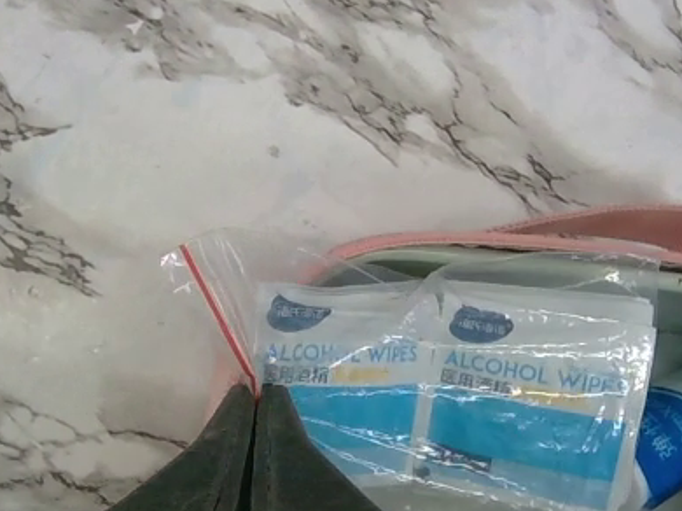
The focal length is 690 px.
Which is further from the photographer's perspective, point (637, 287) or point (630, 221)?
point (630, 221)

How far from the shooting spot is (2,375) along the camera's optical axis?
210 mm

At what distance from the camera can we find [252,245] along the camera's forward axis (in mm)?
239

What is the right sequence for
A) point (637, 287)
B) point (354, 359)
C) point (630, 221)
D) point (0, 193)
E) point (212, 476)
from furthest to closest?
point (630, 221)
point (0, 193)
point (637, 287)
point (354, 359)
point (212, 476)

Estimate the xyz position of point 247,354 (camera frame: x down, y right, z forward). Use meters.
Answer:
(0.024, -0.023, 0.162)

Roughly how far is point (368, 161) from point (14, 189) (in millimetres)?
125

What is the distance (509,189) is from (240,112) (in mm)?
109

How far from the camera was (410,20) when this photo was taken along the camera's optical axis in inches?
10.94

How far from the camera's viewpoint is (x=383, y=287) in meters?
0.173

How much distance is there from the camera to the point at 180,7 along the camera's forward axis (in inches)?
9.87

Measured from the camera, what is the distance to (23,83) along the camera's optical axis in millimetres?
229

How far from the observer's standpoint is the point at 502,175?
277 millimetres

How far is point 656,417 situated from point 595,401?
0.079 m

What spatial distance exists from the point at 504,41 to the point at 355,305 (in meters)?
0.167

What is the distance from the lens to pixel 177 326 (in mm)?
229

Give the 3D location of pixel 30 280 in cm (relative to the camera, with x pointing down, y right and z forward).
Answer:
(0.8, -10.2, 21.8)

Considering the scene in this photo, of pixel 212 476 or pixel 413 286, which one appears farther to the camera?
pixel 413 286

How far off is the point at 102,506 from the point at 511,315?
141mm

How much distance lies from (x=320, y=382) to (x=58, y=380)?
0.101 metres

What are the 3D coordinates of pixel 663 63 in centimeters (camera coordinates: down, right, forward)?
(-8.1, 13.7, 31.1)

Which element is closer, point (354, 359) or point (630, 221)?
point (354, 359)

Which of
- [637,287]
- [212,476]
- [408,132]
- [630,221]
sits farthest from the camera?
[408,132]

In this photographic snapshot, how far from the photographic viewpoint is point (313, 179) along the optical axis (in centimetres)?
25.3
